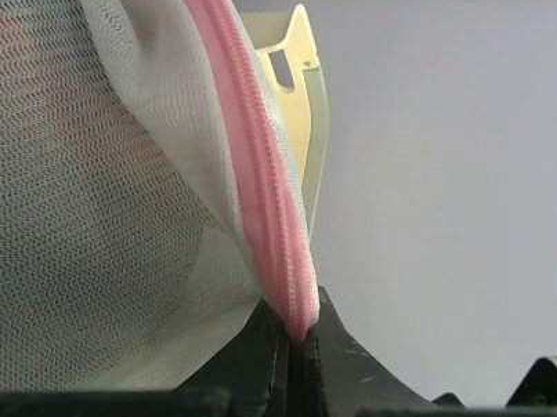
Measure the surface at (190, 343) to the surface at (203, 321), straight line. Give it in centimetres. 0.8
in the picture how much farther away the surface at (343, 181) is than the surface at (67, 213)
Give it in centimetres. 66.3
The surface at (136, 72) closer than 6 cm to the lens? no
